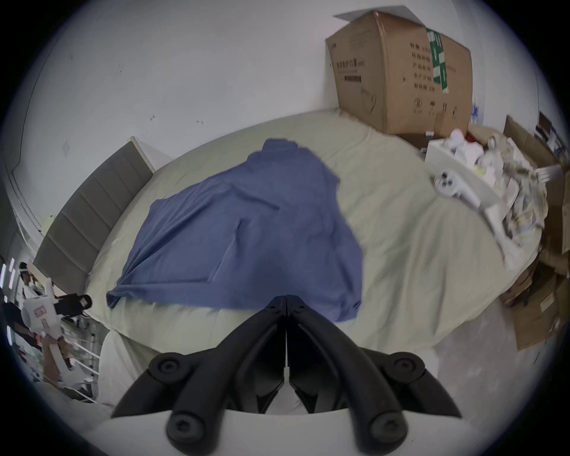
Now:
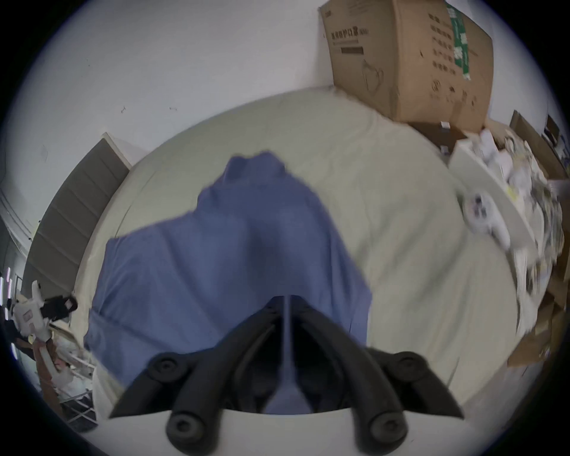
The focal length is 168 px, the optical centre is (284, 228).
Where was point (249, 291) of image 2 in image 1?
[283, 231]
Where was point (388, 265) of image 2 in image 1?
[377, 212]
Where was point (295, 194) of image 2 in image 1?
[312, 178]
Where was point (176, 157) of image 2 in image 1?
[207, 160]
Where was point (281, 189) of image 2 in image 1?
[303, 176]
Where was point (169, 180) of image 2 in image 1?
[204, 176]
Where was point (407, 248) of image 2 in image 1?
[390, 204]
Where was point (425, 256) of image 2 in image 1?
[403, 208]
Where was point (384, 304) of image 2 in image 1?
[377, 233]
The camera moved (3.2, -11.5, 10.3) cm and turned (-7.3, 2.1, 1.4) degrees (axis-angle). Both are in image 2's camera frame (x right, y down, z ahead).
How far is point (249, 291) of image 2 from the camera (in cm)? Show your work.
Same point in image 1: (283, 231)
Lens distortion: small
Without the rotation = (283, 231) rotated by (7.3, -2.1, -1.4) degrees = (277, 210)
Disparity in y = 210 - 291 = -81 px
Pixels from centre = 210 - 228 = -18 px
Depth = (focal length * move down - pixels from centre * move ahead) / disparity = (168 * (-11.5) - (-18) * 10.3) / (-81) = (-1932 - (-185.4)) / (-81) = -1746.6 / (-81) = 21.6 cm
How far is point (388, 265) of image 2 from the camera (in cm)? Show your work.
Same point in image 1: (377, 212)
Lens distortion: too large to triangulate
Depth by eye: about 18.1 cm
